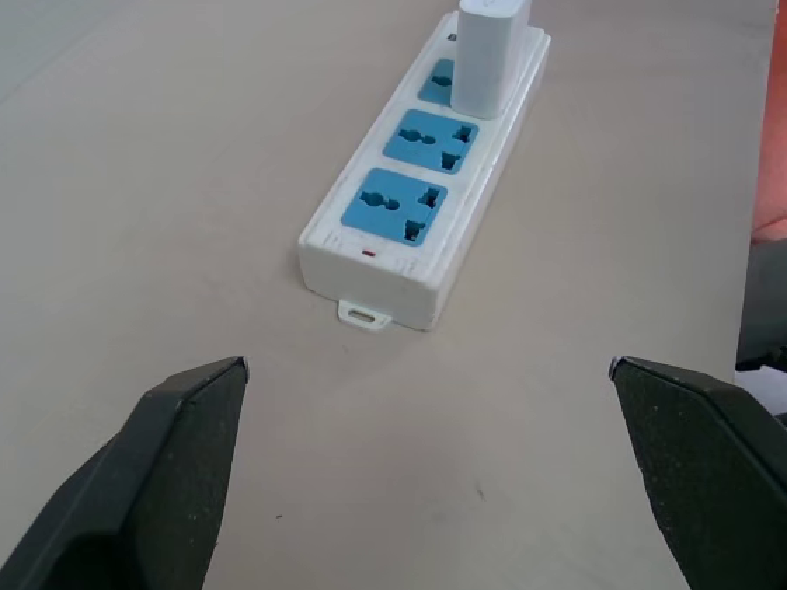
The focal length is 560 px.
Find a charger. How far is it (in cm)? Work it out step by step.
Location: (491, 53)
Edge pixels: (456, 53), (514, 58)
Size in pixels = sqrt((514 - 456)^2 + (58 - 53)^2) = 58 px
Actual size: about 2.3 cm
Depth = focal length * actual size / size in pixels = 560 * 2.3 / 58 = 22.2 cm
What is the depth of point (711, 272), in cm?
23.4
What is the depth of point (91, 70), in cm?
31.9
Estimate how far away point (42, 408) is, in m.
0.208
